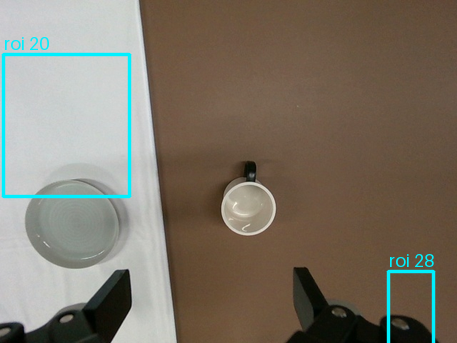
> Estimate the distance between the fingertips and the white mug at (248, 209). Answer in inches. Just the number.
16.0
